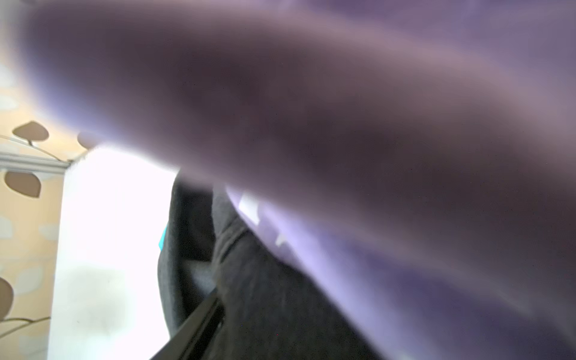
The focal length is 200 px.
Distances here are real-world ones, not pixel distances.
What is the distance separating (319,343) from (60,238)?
765mm

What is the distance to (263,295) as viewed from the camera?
0.078 meters

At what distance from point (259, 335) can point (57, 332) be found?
69.6 centimetres

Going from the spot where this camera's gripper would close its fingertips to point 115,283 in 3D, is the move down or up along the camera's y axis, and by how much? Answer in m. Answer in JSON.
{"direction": "down", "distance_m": 0.142}

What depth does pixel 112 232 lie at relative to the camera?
412mm

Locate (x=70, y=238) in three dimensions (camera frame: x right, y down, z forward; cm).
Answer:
(-54.7, 14.7, 49.6)

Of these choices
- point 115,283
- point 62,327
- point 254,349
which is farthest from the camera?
point 62,327

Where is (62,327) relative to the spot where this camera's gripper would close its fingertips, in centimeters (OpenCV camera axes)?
(-50.4, 26.2, 34.7)

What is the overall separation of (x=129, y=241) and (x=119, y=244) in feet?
0.113

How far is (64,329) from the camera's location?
0.437 metres

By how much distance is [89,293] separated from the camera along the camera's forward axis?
0.417 metres

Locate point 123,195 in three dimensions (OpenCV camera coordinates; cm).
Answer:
(-35.0, 3.9, 41.6)

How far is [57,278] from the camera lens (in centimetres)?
49.4

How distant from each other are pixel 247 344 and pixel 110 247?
1.663 feet

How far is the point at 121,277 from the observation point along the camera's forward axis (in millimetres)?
377

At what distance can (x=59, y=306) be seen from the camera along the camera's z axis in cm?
46.4

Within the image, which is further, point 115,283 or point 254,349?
point 115,283

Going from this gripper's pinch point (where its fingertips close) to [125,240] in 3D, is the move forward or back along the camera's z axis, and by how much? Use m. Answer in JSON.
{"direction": "forward", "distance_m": 0.293}

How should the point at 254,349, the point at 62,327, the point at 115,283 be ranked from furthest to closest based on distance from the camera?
the point at 62,327 → the point at 115,283 → the point at 254,349

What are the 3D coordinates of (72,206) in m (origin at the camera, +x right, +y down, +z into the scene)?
(-0.573, 0.077, 0.524)

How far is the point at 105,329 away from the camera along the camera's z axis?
375 mm

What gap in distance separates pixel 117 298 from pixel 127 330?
6.0 cm

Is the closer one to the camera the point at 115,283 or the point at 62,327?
the point at 115,283

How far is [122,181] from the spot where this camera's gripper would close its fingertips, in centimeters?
49.0

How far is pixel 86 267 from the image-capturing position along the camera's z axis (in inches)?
17.29

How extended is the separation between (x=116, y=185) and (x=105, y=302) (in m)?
0.216
